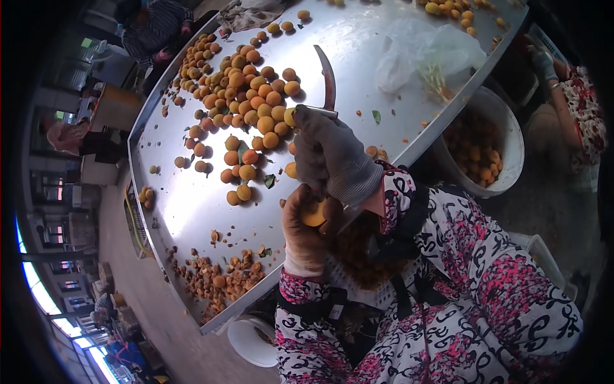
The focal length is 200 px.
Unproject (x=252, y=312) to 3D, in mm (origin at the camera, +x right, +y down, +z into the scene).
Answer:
(-274, 504, 716)

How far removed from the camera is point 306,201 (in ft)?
0.86

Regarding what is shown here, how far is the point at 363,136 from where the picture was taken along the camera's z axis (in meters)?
0.38

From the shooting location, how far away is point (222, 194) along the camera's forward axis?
48.1 cm

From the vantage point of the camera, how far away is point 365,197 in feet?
0.69

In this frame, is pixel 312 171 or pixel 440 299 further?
pixel 440 299

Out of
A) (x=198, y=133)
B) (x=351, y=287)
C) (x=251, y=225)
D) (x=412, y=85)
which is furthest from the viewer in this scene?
(x=351, y=287)

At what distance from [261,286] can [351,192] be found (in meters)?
0.30

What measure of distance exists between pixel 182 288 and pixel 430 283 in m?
0.76

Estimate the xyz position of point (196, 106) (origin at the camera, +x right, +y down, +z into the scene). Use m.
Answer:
(-0.423, -0.320, 0.552)

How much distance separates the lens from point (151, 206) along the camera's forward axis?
0.60m

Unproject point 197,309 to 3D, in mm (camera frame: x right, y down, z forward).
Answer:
(-402, 385, 495)

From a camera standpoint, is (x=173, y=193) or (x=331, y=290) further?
(x=173, y=193)

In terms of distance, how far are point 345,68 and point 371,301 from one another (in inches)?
27.29

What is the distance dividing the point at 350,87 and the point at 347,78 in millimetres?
27

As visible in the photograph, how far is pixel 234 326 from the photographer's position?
652mm

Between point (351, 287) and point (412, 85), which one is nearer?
point (412, 85)

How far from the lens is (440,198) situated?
20.2cm

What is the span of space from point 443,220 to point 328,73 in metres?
0.20

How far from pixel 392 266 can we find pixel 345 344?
1.295 ft

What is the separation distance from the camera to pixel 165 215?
1.861ft

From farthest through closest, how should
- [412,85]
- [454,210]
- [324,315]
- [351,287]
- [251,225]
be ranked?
1. [351,287]
2. [251,225]
3. [412,85]
4. [324,315]
5. [454,210]

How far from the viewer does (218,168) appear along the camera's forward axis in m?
0.50
